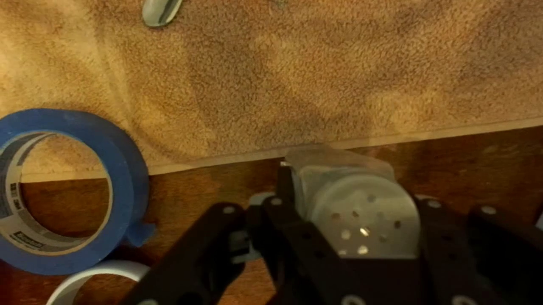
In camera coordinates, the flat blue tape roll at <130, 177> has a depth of 196 mm.
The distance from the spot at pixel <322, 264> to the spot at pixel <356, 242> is 48 mm.
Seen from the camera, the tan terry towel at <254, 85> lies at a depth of 217 mm.
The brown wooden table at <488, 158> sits 223 mm from the camera.
